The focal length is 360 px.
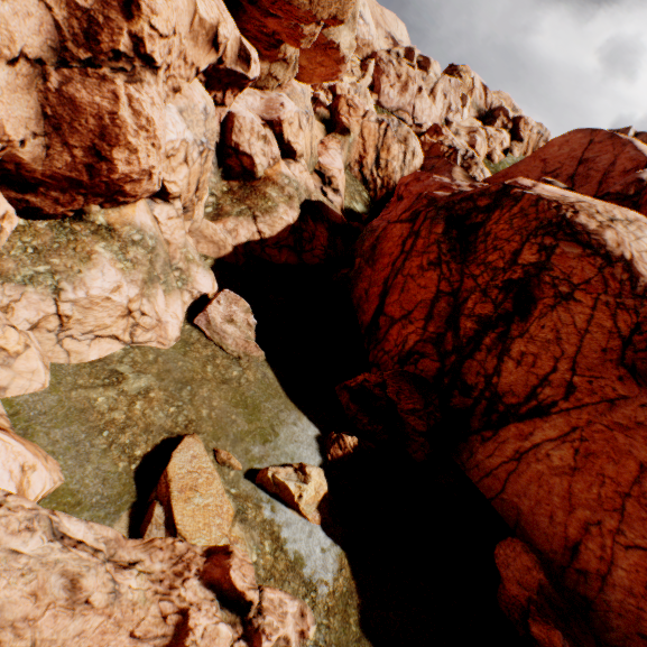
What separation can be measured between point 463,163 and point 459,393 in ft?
127

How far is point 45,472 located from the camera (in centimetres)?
885

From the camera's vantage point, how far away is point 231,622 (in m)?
8.09

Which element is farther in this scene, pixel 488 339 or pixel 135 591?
pixel 488 339

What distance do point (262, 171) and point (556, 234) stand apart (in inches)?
712

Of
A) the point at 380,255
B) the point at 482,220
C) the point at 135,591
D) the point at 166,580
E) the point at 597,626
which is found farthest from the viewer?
the point at 380,255

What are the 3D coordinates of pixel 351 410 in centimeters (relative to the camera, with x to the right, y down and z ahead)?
(130, 394, 1633)

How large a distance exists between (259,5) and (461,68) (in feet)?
197

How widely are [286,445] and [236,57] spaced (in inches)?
662

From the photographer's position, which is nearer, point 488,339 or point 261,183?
point 488,339

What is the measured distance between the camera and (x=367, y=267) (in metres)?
23.2

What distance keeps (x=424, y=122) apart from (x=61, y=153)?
170ft

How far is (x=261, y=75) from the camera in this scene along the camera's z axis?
80.0 ft

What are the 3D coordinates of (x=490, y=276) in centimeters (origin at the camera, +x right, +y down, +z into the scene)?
(733, -207, 1543)

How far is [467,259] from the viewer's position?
17.2 meters

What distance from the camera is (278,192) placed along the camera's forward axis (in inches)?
945

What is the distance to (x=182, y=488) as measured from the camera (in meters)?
10.1

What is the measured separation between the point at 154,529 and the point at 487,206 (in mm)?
18846

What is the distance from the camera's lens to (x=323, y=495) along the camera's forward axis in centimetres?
1242

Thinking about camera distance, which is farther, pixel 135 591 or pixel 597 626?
pixel 597 626

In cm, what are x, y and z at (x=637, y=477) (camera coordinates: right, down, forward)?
(1085, 529, 1225)

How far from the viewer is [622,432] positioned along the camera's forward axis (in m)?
12.9

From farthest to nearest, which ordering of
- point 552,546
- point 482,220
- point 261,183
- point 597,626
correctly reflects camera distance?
point 261,183 → point 482,220 → point 552,546 → point 597,626
